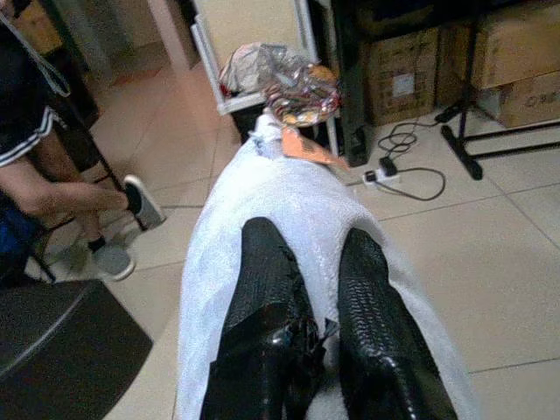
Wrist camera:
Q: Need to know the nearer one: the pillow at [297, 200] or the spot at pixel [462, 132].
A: The pillow at [297, 200]
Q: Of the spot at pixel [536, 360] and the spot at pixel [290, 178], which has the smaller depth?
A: The spot at pixel [290, 178]
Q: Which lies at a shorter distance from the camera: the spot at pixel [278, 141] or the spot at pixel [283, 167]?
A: The spot at pixel [283, 167]
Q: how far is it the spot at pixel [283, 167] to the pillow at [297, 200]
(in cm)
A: 5.1cm
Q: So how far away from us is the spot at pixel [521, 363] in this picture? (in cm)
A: 80.2cm
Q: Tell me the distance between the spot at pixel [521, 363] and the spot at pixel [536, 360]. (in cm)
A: 3.2cm
